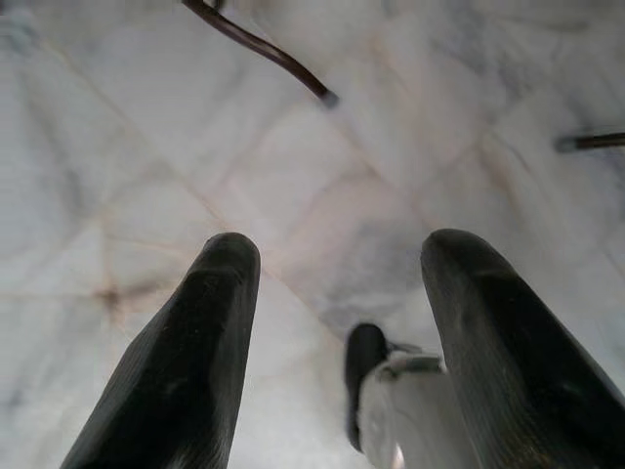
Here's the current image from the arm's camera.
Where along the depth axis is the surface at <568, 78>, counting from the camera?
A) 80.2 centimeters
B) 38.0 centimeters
A)
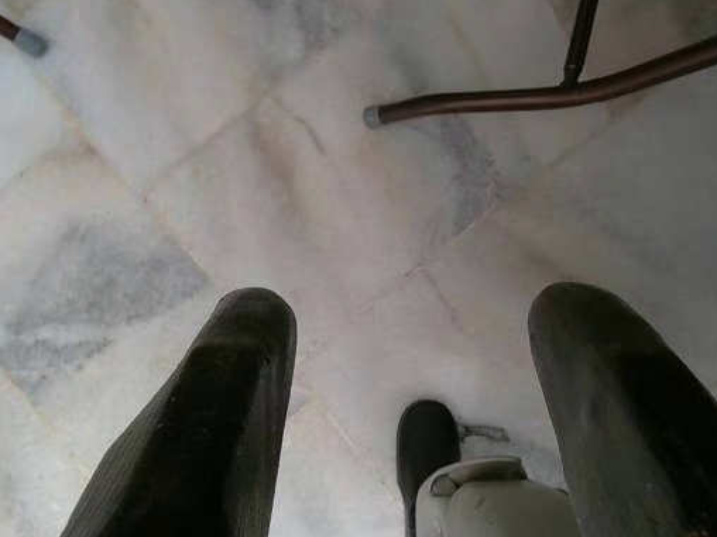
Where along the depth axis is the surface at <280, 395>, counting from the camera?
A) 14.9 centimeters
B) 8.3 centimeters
B)
